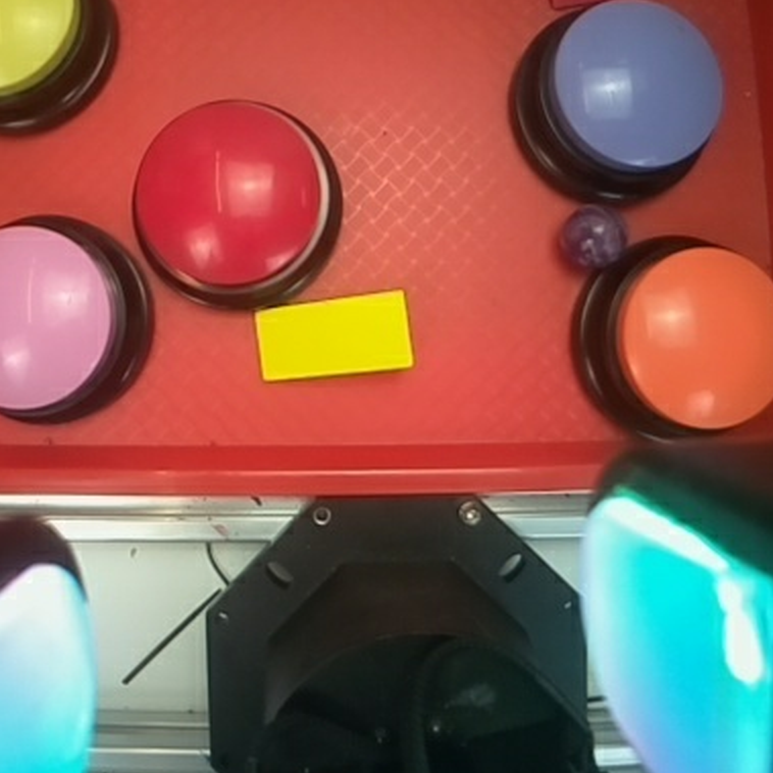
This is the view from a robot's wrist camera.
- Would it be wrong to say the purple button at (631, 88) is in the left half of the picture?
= yes
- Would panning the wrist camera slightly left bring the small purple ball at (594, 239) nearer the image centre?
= no
